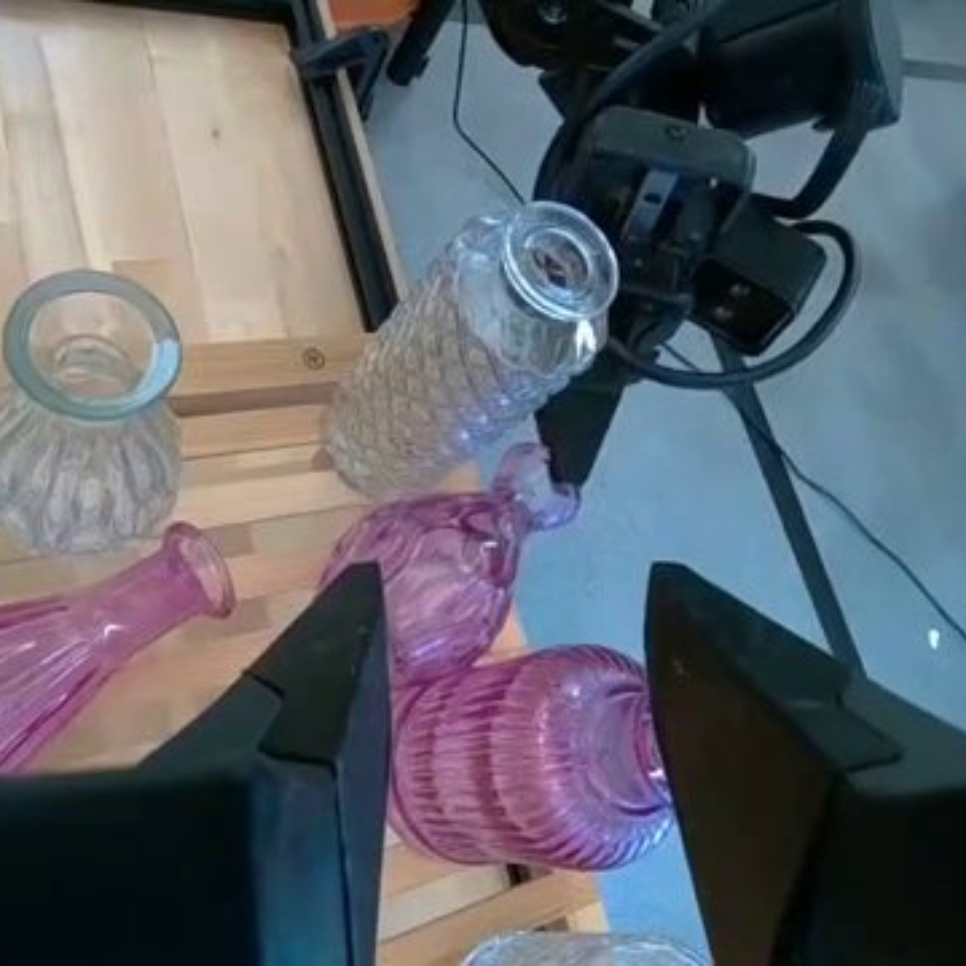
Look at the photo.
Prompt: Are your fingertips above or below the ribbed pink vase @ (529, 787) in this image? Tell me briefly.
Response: In the image, the fingertips are above the ribbed pink vase @ (529, 787).

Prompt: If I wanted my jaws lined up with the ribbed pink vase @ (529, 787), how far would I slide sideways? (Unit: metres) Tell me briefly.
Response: 0.014 meters to the right, approximately.

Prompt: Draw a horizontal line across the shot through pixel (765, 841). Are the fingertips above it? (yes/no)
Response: Yes.

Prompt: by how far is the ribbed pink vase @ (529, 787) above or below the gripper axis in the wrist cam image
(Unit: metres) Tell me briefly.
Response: A correction of 0.100 meters down.

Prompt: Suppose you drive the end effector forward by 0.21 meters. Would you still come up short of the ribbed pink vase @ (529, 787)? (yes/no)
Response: no

